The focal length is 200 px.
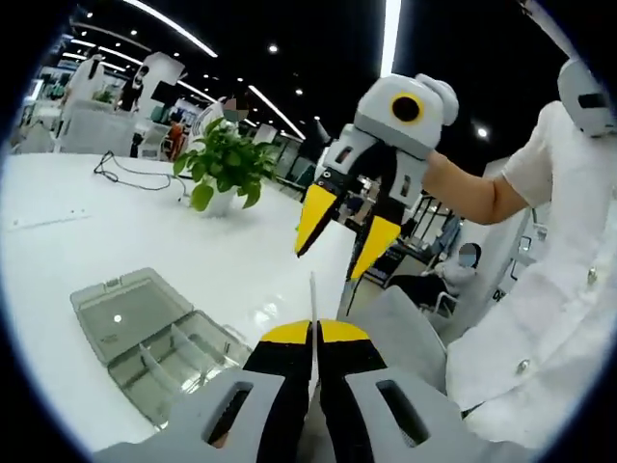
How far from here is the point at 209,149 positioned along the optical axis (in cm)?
56.9

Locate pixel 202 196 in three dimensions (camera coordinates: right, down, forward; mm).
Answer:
(-339, -105, 555)

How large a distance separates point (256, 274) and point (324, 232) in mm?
790

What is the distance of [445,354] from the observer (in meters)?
0.18

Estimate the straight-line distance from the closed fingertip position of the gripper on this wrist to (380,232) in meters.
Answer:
0.07

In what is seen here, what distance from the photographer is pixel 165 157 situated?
115.88 inches

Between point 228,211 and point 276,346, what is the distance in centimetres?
76.6

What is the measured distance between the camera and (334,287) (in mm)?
591

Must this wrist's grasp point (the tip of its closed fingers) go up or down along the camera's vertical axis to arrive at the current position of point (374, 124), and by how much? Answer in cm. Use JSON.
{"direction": "up", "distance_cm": 15.1}

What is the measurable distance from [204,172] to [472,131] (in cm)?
367.9

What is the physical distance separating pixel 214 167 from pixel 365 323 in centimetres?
58.6

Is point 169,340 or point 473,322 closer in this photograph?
point 169,340

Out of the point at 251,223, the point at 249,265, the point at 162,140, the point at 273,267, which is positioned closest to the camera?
the point at 249,265

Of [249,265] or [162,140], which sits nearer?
[249,265]

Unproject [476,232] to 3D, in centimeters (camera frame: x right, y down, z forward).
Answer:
(204.5, 3.2, 193.6)

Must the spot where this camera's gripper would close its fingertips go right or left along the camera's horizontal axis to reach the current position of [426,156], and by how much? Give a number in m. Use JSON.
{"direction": "right", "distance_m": 0.099}

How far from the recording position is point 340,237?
1310mm

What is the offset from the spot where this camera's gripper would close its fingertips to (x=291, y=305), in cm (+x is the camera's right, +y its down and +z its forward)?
(-5.0, 10.3, 30.1)

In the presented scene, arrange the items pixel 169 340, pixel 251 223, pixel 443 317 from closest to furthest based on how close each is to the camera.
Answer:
pixel 169 340 < pixel 251 223 < pixel 443 317

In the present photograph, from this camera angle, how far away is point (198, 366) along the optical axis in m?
0.18

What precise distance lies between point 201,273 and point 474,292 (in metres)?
2.18

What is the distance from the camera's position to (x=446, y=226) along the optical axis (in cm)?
255.4

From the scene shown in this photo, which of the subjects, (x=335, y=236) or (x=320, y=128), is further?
(x=320, y=128)

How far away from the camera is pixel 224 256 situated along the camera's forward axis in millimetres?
465

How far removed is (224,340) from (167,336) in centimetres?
7.6

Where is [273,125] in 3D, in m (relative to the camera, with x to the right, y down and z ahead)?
(-1.114, -2.930, 5.095)

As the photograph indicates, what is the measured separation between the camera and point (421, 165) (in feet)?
0.52
